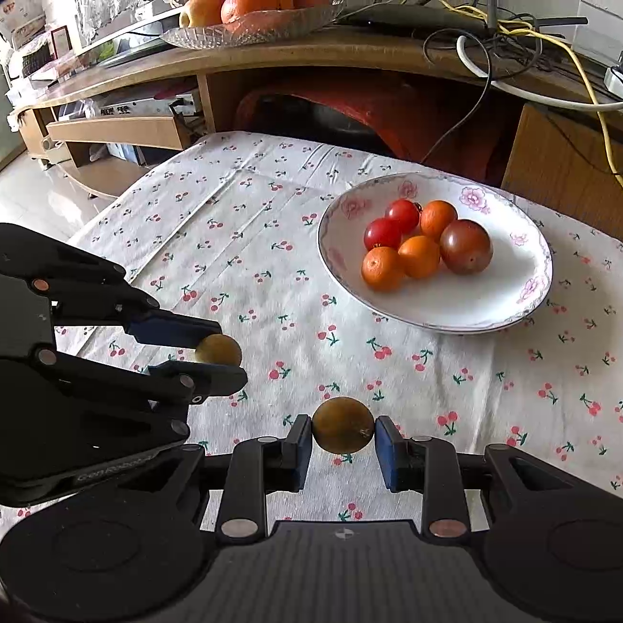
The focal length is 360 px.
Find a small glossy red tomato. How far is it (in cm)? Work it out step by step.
Location: (383, 232)
Opposite edges: (364, 234), (400, 233)
Apparent size = sqrt((400 - 364)**2 + (234 - 233)**2) = 36 px
Actual size ~ 2.8 cm
Distance from the camera = focal length * actual size / apparent size = 360 * 2.8 / 36 = 28.0 cm
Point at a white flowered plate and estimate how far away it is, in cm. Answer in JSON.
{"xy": [492, 299], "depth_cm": 24.7}
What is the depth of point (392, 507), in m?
0.18
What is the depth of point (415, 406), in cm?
21.5
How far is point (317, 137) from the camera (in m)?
0.45
